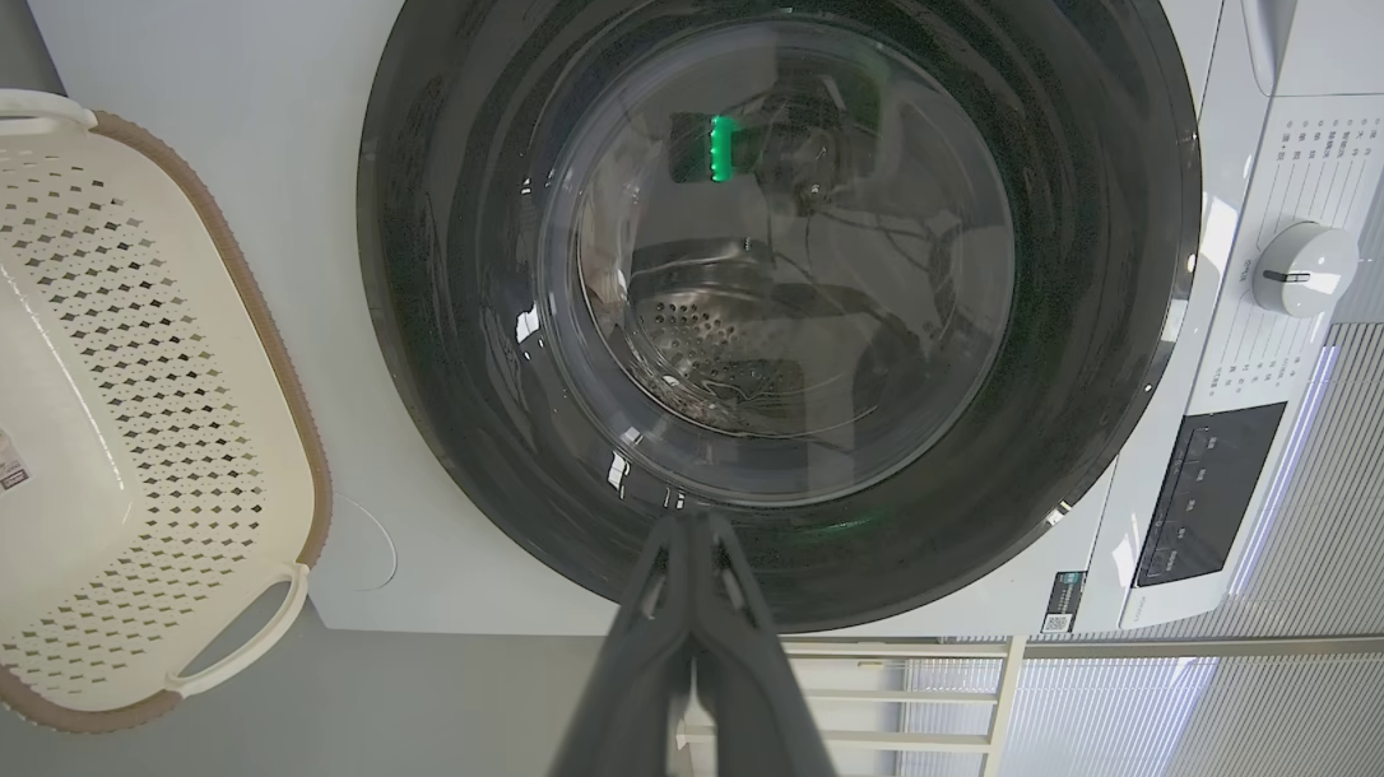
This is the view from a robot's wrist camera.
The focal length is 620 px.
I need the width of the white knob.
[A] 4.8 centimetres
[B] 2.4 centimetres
[A] 4.8 centimetres
